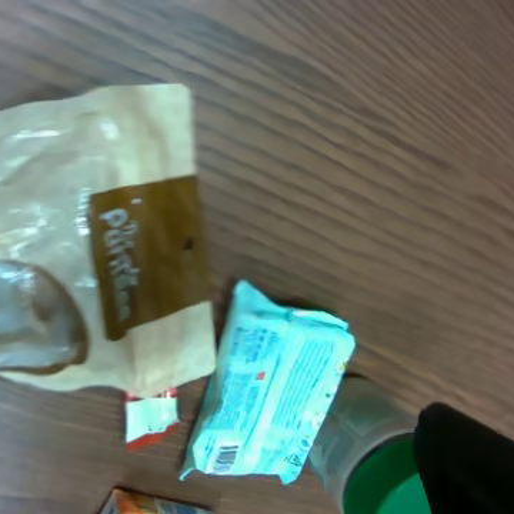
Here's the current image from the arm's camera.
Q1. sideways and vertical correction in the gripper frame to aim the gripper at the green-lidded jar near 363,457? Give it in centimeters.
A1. right: 8.7 cm, down: 12.5 cm

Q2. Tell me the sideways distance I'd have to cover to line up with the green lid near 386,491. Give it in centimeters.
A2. right: 9.2 cm

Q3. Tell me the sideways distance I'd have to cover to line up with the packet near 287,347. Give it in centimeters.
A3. right: 4.8 cm

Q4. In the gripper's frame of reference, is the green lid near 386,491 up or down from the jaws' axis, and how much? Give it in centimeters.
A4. down: 12.6 cm

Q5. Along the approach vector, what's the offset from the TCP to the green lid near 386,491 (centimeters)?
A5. about 8.4 cm

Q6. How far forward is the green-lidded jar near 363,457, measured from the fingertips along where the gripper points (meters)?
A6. about 0.104 m

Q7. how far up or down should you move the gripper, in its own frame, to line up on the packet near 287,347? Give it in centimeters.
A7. down: 7.7 cm

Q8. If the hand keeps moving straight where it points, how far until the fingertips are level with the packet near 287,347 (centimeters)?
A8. about 13.5 cm

